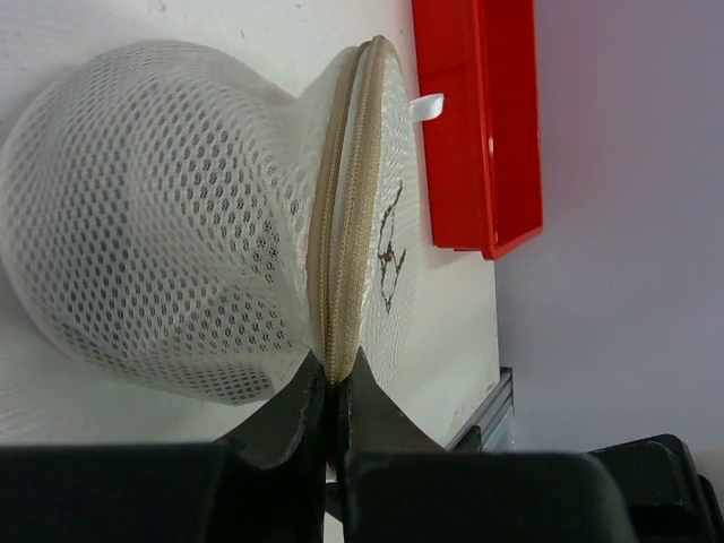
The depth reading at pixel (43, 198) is 6.3 inches.
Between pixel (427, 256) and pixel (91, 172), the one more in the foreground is pixel (91, 172).
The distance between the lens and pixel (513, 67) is 27.5 inches.
